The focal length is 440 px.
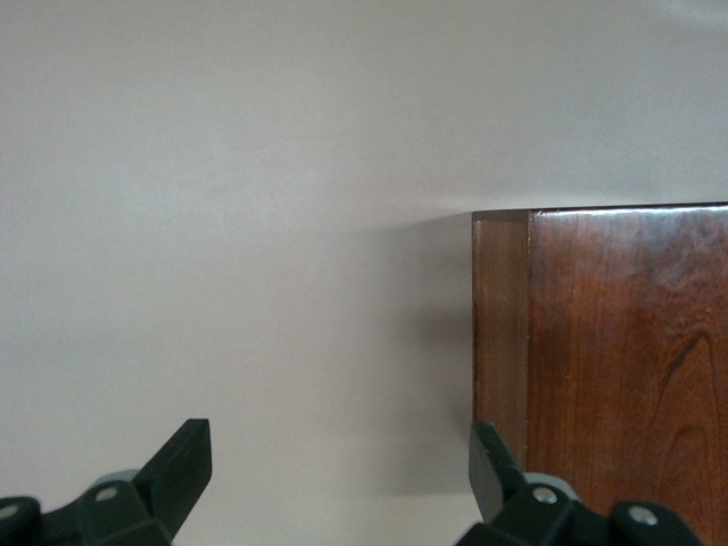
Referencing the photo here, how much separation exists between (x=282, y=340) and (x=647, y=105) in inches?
22.77

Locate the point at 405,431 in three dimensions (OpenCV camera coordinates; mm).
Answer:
(54, 220, 631)

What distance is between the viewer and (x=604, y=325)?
1.293ft

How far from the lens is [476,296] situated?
591 millimetres

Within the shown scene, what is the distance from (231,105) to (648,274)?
0.514 meters

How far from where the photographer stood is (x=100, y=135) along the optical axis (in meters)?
0.575

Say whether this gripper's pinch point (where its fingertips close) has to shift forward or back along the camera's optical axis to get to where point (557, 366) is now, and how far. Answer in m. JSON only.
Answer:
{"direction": "forward", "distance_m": 0.235}

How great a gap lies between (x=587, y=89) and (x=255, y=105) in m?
0.432

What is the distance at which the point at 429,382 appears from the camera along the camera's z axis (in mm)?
621

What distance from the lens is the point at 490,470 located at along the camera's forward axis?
0.400ft

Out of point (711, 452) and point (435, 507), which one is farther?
point (435, 507)

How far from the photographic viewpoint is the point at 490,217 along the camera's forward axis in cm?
50.5

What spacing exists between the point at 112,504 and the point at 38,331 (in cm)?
64.5

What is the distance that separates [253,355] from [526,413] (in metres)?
0.371

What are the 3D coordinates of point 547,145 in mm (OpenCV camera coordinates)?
(237, -175, 577)

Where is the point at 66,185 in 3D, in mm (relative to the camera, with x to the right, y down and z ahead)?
(-402, -123, 583)

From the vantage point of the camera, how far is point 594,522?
0.102m

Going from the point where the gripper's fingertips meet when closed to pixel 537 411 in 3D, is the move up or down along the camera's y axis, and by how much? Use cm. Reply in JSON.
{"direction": "down", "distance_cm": 6.1}

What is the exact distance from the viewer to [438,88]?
568 millimetres

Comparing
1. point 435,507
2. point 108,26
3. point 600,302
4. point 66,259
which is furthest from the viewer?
point 435,507

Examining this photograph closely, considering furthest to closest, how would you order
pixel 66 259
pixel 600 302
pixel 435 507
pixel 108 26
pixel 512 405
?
pixel 435 507 > pixel 66 259 > pixel 108 26 > pixel 512 405 > pixel 600 302

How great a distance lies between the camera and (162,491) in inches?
4.58

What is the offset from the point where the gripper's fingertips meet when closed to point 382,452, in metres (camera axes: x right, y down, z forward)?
(0.032, 0.189, 0.471)

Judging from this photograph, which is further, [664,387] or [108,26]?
[108,26]

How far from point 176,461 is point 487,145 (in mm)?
549

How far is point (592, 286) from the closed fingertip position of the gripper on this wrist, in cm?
31.2

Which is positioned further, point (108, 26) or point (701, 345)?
point (108, 26)
